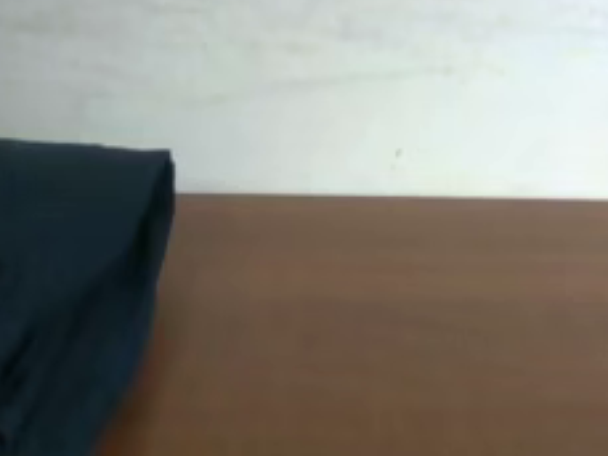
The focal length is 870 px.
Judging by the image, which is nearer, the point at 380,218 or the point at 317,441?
the point at 317,441

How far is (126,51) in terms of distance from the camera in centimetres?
57.8

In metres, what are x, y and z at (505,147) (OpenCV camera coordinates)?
(0.144, -0.057, 0.637)

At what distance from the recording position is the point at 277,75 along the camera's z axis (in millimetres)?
596

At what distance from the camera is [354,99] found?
609 millimetres

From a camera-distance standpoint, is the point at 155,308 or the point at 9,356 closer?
the point at 9,356

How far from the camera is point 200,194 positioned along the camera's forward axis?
0.625m

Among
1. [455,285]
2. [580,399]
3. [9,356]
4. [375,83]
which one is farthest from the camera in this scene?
[375,83]

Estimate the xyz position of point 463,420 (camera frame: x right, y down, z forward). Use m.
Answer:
(0.075, 0.091, 0.407)

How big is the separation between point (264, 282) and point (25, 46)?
227 millimetres

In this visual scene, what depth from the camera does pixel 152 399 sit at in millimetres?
401

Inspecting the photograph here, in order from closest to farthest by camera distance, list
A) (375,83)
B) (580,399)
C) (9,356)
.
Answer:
(9,356), (580,399), (375,83)

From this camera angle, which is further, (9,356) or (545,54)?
(545,54)

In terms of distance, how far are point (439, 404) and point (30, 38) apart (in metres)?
0.355

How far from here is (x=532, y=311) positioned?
50.5 centimetres

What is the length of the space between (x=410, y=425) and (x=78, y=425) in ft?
0.505

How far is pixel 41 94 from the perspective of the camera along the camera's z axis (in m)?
0.582

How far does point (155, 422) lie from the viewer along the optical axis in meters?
0.387

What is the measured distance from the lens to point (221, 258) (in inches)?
21.15

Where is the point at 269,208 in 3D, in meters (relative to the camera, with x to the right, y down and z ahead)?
(-0.025, -0.013, 0.609)

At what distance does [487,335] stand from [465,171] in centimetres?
19.2

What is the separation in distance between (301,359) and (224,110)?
0.739 ft

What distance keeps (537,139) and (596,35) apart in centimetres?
7.8
